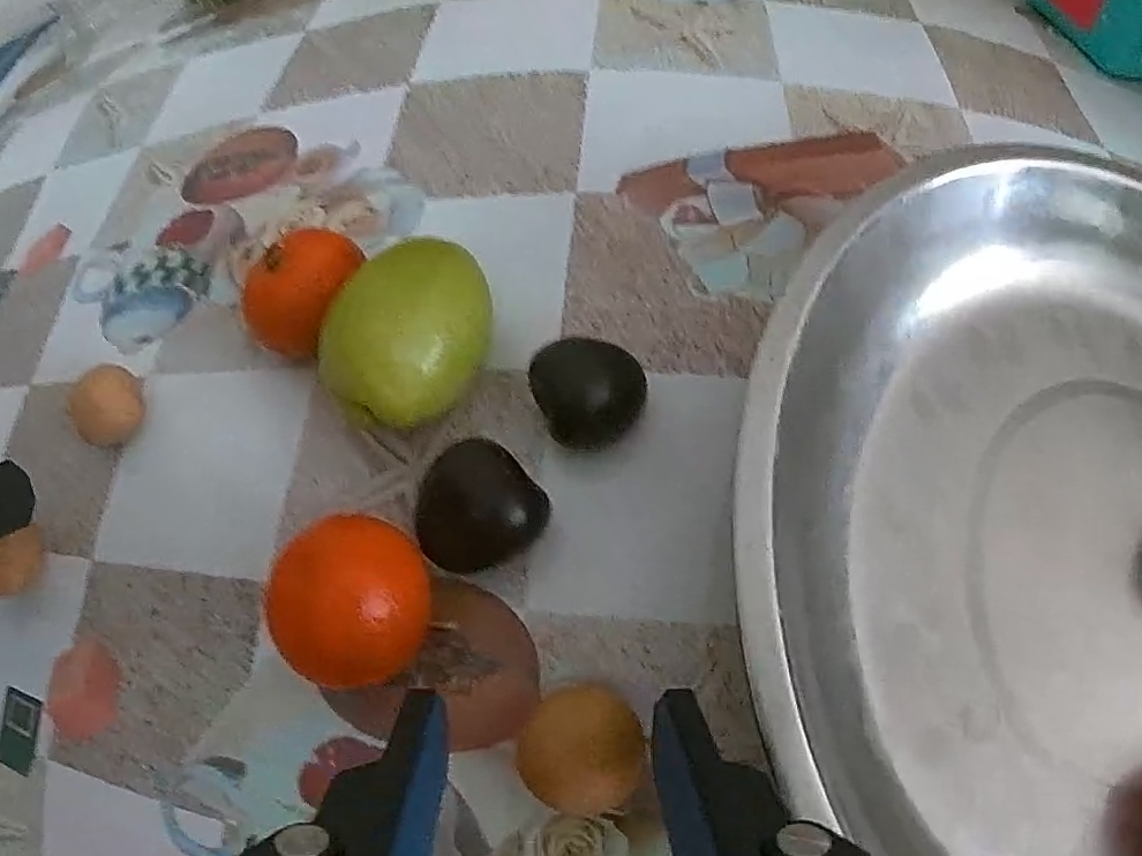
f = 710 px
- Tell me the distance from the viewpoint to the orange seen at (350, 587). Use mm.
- About 133 mm.
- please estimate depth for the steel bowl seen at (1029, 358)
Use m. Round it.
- 0.16 m from the camera.
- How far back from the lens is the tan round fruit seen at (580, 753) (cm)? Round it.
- Depth: 13 cm.
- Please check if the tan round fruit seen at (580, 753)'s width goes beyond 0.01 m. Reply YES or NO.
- YES.
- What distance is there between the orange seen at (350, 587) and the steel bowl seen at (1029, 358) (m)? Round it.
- The distance is about 0.18 m.
